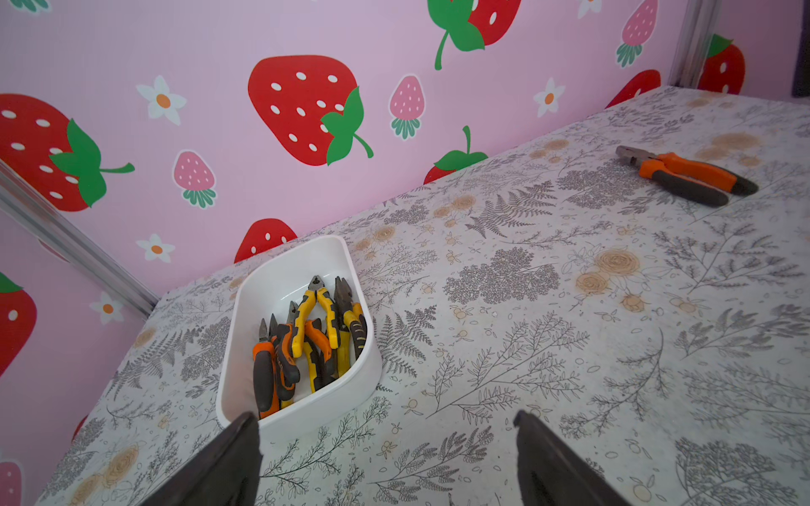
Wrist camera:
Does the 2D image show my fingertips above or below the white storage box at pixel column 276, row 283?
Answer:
Below.
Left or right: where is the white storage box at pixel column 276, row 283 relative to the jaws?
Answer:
Left.
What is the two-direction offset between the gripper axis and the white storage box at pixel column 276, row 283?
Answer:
17.6 cm to the left, 12.9 cm down.
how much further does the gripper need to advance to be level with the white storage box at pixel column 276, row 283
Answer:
30.2 cm.
